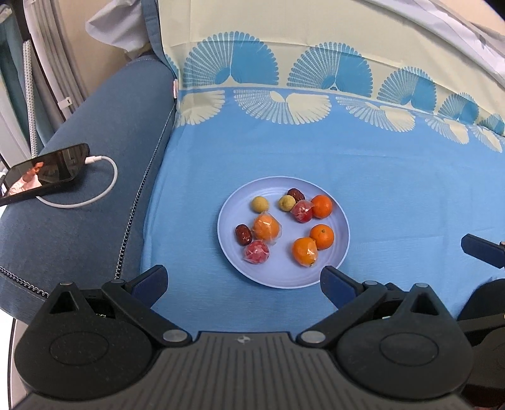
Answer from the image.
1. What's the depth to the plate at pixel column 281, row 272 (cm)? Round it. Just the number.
32
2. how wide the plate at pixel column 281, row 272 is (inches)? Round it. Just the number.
8
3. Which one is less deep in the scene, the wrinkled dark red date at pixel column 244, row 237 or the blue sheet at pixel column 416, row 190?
wrinkled dark red date
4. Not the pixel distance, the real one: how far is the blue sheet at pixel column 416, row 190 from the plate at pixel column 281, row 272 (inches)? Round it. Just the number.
14
